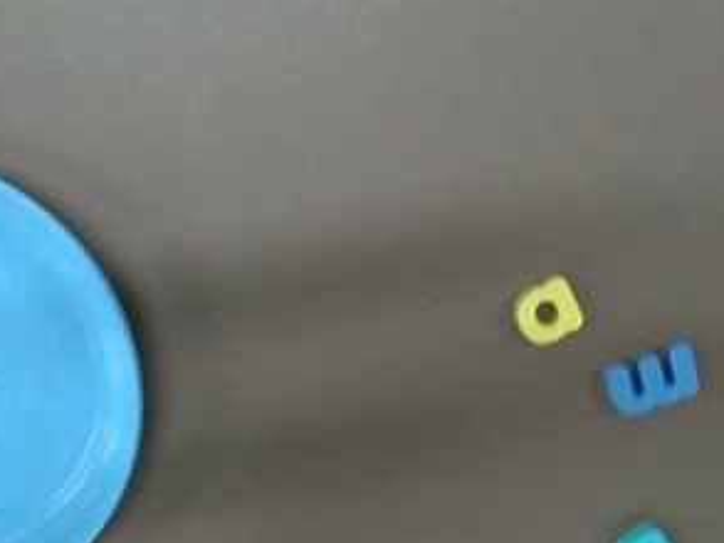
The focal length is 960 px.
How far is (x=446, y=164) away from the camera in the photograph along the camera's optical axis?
1.304 feet

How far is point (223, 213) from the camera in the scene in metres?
0.390

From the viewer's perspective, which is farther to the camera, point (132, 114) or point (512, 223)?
point (512, 223)

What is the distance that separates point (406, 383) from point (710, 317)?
0.132 m

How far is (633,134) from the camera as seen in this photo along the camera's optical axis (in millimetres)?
404

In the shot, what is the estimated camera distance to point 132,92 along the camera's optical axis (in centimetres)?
37.8

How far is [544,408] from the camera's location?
1.380 feet

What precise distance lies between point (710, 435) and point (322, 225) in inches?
7.70

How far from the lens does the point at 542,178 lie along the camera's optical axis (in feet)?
1.323

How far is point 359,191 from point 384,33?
0.203 ft

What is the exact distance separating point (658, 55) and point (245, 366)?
207mm

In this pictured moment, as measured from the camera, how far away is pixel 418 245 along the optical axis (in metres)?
0.402

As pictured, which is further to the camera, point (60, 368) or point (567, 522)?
point (567, 522)

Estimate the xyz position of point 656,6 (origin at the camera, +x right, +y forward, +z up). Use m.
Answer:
(0.113, 0.397, 0.103)

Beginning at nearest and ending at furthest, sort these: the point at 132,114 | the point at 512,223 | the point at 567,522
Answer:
the point at 132,114 < the point at 512,223 < the point at 567,522

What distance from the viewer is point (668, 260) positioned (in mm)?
415

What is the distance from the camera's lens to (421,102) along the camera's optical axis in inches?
15.43

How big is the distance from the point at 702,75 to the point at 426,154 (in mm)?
114

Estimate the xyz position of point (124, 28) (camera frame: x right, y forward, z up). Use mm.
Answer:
(-93, 374, 94)

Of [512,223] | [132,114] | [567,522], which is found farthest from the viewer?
[567,522]

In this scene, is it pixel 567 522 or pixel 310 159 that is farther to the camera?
pixel 567 522

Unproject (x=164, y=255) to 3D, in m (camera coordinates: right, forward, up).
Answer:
(-0.082, 0.390, 0.006)

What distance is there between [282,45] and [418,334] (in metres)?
0.130
